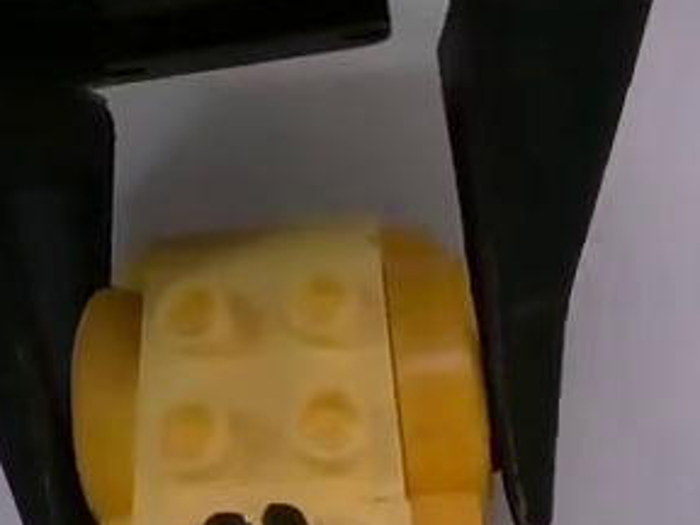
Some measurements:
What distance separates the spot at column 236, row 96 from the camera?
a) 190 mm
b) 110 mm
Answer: a
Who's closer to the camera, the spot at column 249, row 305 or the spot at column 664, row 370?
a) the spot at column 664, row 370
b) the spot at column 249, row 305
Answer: b
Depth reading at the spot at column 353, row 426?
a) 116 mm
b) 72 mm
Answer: a
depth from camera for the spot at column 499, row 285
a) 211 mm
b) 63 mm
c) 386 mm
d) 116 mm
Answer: d
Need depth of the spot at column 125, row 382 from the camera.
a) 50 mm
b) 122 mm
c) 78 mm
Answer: b
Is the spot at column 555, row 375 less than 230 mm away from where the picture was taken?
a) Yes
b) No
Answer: a
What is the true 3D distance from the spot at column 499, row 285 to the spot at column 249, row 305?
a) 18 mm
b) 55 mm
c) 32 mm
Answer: c
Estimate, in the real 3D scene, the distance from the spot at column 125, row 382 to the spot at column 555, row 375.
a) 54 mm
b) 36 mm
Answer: a
